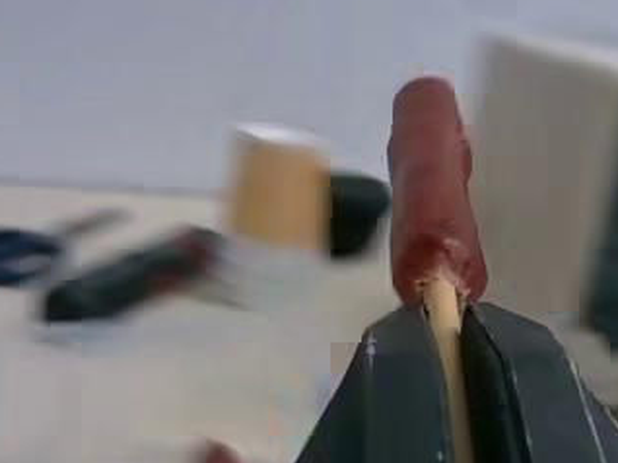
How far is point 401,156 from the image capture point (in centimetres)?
14.2

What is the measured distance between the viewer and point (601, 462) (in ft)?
0.20

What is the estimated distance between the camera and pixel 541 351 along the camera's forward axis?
7.6 centimetres

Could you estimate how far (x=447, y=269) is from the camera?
0.347 ft

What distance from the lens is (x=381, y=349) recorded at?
7.7 centimetres

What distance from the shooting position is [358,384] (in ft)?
0.24

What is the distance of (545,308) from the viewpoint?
39.7cm

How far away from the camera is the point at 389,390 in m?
0.07
